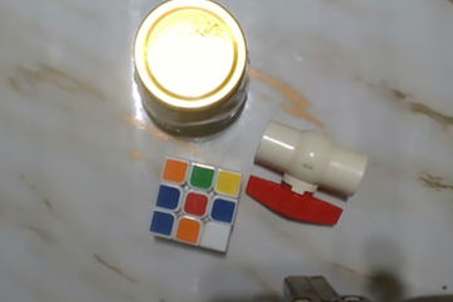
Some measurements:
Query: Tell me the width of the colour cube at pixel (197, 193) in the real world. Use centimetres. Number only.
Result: 5.3
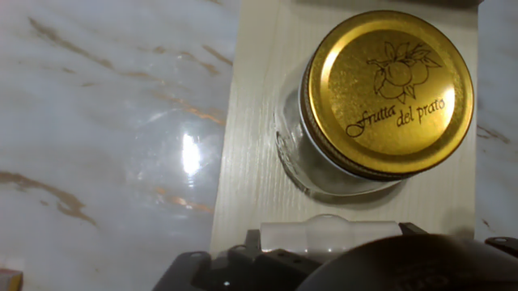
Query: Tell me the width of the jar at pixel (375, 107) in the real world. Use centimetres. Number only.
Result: 6.8
